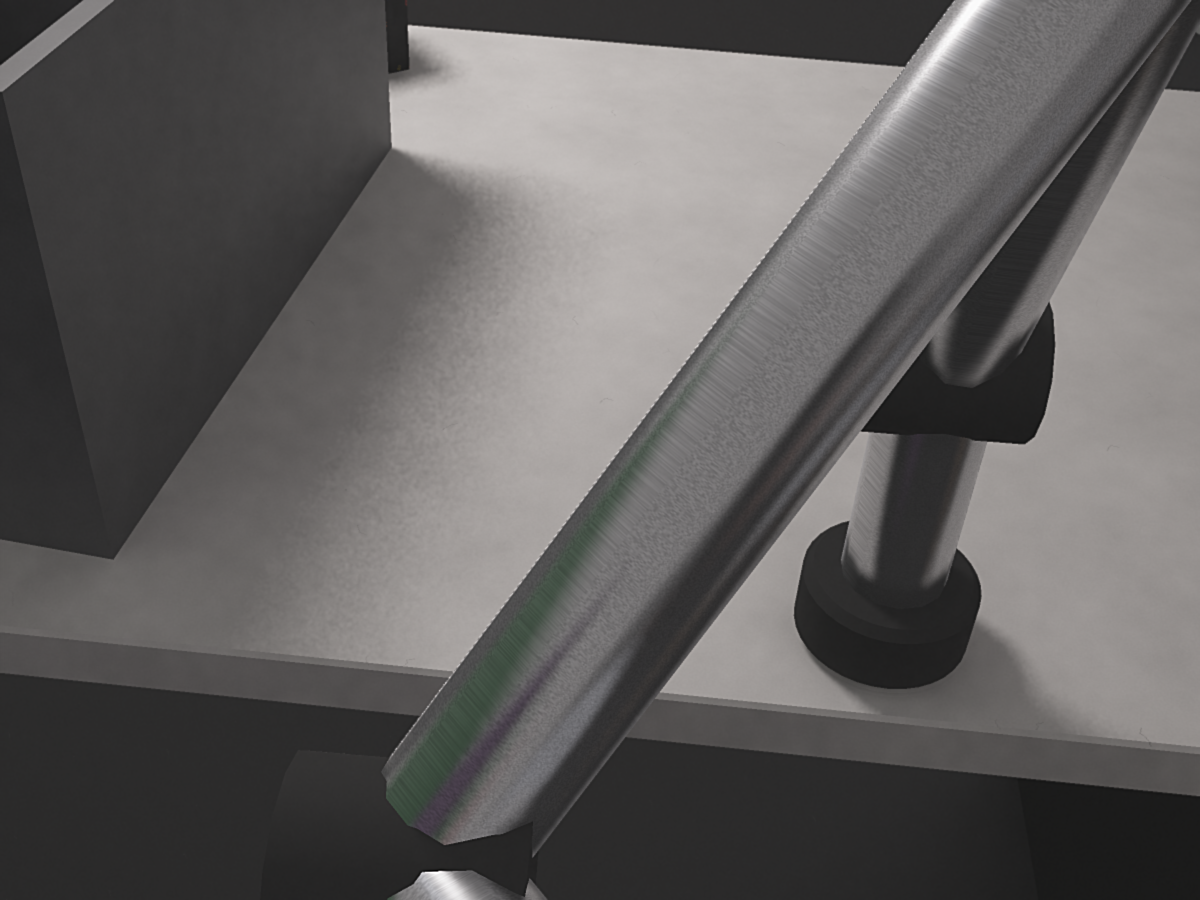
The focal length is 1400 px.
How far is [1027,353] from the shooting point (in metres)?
0.49

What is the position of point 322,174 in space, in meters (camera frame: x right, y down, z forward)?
(-0.158, -0.157, 0.797)

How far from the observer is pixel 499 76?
3.312 feet

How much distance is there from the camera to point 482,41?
1055 millimetres

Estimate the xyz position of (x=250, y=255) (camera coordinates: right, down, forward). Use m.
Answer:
(-0.178, -0.099, 0.712)

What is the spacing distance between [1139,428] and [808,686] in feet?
0.87

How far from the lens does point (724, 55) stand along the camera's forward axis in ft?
3.47

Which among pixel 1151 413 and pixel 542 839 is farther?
pixel 1151 413

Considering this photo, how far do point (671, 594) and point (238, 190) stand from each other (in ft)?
1.45

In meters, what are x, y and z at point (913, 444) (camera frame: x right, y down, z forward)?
(0.115, -0.002, 0.515)

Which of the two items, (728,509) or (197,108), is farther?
(197,108)

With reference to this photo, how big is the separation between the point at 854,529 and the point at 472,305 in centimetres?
30.1

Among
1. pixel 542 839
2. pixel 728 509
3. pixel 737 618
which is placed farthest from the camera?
pixel 737 618

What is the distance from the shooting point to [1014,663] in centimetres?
59.3

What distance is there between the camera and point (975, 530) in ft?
2.15

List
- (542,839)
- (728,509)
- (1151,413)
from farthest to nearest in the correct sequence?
(1151,413)
(542,839)
(728,509)

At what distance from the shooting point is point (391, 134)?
0.93 meters

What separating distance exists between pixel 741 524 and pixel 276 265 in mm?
490

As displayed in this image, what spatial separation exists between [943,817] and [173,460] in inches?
41.10

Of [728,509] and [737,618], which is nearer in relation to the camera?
[728,509]

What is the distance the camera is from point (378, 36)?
856 millimetres

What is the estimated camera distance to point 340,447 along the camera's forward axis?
0.68m

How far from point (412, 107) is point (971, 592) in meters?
0.56
